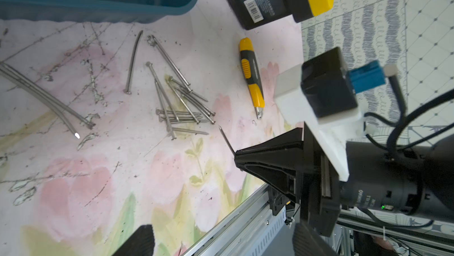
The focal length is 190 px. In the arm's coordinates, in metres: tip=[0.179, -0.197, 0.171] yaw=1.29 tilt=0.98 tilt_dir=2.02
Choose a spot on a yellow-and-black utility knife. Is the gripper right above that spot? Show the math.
Yellow-and-black utility knife: pixel (250, 69)
Going straight down, the gripper lands at: (112, 191)
Gap right in the image ≈ 0.223 m
Gap up in the image ≈ 0.184 m
Image right, in the arm's axes = (cos(yaw), sin(yaw)) = (cos(1.29), sin(1.29)) = (0.277, 0.961)
Image up, in the arm's axes = (-sin(yaw), cos(yaw)) = (-0.961, 0.277)
Move = gap right · image right + gap up · image up = 0.223 · (0.277, 0.961) + 0.184 · (-0.961, 0.277) = (-0.115, 0.265) m
Goal = tip + move = (0.179, -0.197) + (-0.115, 0.265) = (0.064, 0.068) m
Length of the move = √((-0.115)² + 0.265²) = 0.289 m
Lined up (within 0.02 m)? 0.289 ≥ 0.02, so no
